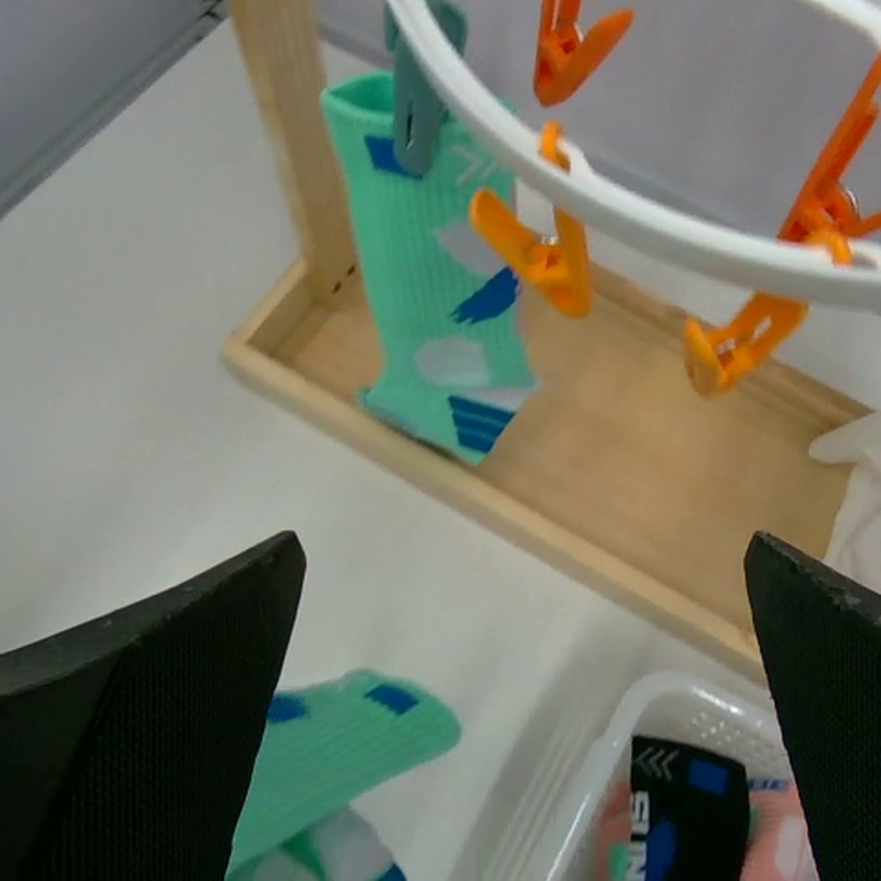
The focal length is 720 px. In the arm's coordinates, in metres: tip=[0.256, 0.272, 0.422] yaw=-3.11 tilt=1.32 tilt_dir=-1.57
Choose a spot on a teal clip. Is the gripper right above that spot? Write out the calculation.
Teal clip: pixel (419, 111)
Going straight down, the gripper lands at: (467, 718)
Offset right in the picture: about -0.034 m
Offset up in the picture: about 0.162 m
Picture right, in the arm's axes = (cos(yaw), sin(yaw)) = (cos(-3.11), sin(-3.11)) = (-1.000, -0.032)
Picture up, in the arm's axes = (-sin(yaw), cos(yaw)) = (0.032, -1.000)
Move = offset right * picture right + offset up * picture up = -0.034 * (-1.000, -0.032) + 0.162 * (0.032, -1.000) = (0.039, -0.161) m
Target = tip + move = (0.256, 0.272) + (0.039, -0.161) = (0.295, 0.111) m
Length of the move = sqrt(0.039^2 + (-0.161)^2) = 0.166 m
Lined up (within 0.02 m)? 0.166 >= 0.02, so no
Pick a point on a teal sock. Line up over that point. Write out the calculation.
Teal sock: pixel (456, 380)
Going straight down, the gripper lands at: (467, 718)
Offset right in the picture: about -0.019 m
Offset up in the picture: about 0.173 m
Picture right, in the arm's axes = (cos(yaw), sin(yaw)) = (cos(-3.11), sin(-3.11)) = (-1.000, -0.032)
Picture up, in the arm's axes = (-sin(yaw), cos(yaw)) = (0.032, -1.000)
Move = offset right * picture right + offset up * picture up = -0.019 * (-1.000, -0.032) + 0.173 * (0.032, -1.000) = (0.025, -0.172) m
Target = tip + move = (0.256, 0.272) + (0.025, -0.172) = (0.281, 0.100) m
Length of the move = sqrt(0.025^2 + (-0.172)^2) = 0.174 m
Lined up before the move (within 0.02 m)? 0.174 >= 0.02, so no
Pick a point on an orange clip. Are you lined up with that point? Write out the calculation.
Orange clip: pixel (569, 55)
Going straight down, the gripper lands at: (467, 718)
Offset right in the picture: about 0.017 m
Offset up in the picture: about 0.179 m
Picture right, in the arm's axes = (cos(yaw), sin(yaw)) = (cos(-3.11), sin(-3.11)) = (-1.000, -0.032)
Picture up, in the arm's axes = (-sin(yaw), cos(yaw)) = (0.032, -1.000)
Move = offset right * picture right + offset up * picture up = 0.017 * (-1.000, -0.032) + 0.179 * (0.032, -1.000) = (-0.011, -0.180) m
Target = tip + move = (0.256, 0.272) + (-0.011, -0.180) = (0.245, 0.092) m
Length of the move = sqrt((-0.011)^2 + (-0.180)^2) = 0.180 m
Lined up (within 0.02 m)? 0.180 >= 0.02, so no
